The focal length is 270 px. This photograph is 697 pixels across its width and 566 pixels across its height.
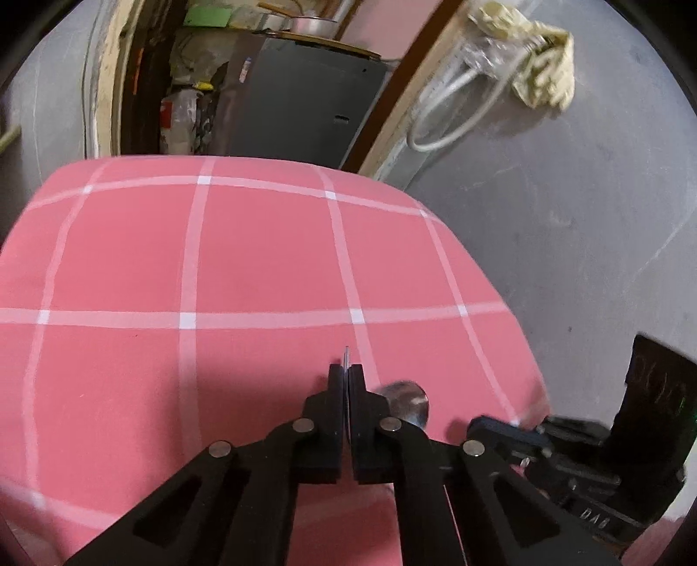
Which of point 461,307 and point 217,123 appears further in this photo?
point 217,123

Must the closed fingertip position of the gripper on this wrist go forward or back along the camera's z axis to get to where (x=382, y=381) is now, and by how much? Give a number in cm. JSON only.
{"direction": "forward", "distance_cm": 2.4}

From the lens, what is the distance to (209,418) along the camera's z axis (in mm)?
107

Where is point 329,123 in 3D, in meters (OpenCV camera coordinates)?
(-0.055, -0.690, 0.863)

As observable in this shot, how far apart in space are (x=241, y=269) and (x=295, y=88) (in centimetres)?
88.5

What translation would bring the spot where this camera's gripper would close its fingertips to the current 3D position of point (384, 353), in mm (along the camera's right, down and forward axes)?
(25, -4, 34)

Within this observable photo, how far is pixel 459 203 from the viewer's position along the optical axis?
62.9 cm

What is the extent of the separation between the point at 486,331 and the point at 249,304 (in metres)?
0.19

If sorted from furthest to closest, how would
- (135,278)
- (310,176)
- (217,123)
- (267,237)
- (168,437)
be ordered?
(217,123) → (310,176) → (267,237) → (135,278) → (168,437)

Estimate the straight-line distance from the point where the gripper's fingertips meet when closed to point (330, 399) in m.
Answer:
0.04

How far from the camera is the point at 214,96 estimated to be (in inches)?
38.51

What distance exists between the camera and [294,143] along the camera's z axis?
0.88 m

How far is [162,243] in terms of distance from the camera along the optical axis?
13.3cm

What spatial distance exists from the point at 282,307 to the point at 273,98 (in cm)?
89.2

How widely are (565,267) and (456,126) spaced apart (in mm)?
438

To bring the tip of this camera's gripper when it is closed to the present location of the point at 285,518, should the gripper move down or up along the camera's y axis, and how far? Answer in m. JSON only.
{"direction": "down", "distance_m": 0.017}

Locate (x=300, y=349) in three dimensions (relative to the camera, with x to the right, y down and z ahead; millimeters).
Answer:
(-24, 25, 144)

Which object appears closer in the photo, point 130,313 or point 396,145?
point 130,313

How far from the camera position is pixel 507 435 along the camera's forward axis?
0.11m

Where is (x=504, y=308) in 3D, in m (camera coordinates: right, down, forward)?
(0.168, 0.006, 0.247)

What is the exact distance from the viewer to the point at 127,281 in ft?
0.38

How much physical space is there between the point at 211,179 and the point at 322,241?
0.10 meters

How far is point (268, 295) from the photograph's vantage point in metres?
0.15

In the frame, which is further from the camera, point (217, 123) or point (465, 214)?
point (217, 123)

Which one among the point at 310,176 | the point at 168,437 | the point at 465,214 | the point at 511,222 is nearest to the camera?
the point at 168,437

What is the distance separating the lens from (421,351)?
17.6 centimetres

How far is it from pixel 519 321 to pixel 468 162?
0.42 m
